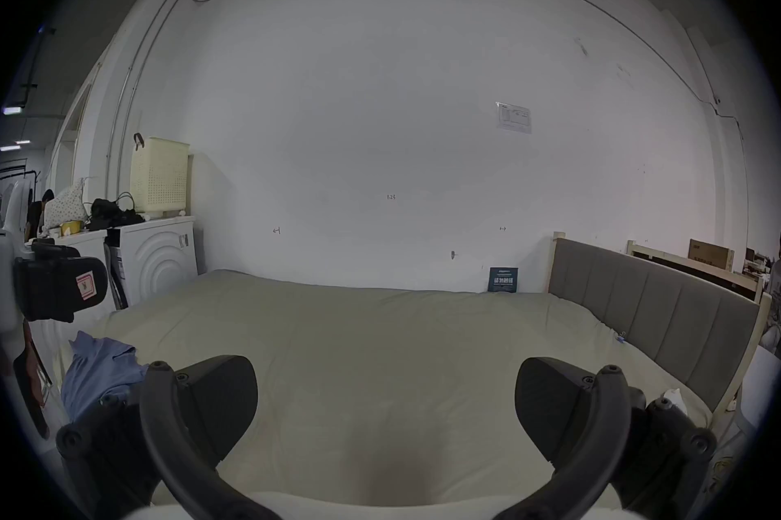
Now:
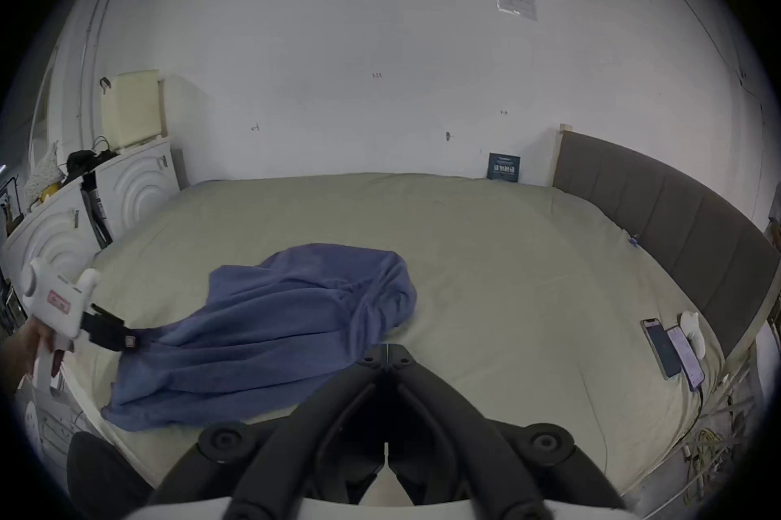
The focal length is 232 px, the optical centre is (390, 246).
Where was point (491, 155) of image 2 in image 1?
[491, 270]
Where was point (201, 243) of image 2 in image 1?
[232, 348]
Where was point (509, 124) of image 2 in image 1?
[508, 239]
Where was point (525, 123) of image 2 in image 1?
[522, 236]
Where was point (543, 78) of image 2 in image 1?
[537, 190]
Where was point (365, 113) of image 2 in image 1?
[380, 233]
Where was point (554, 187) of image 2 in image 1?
[550, 293]
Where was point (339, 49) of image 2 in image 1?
[359, 169]
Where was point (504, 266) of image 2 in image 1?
[502, 387]
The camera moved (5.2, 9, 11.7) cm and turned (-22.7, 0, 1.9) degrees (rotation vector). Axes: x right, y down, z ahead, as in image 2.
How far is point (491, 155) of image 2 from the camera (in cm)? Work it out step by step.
Match in image 1: (491, 270)
Lens distortion: too large to triangulate
Estimated depth ≈ 101.9 cm
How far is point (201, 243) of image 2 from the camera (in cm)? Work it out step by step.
Match in image 1: (232, 348)
Lens distortion: too large to triangulate
Estimated depth ≈ 47.6 cm
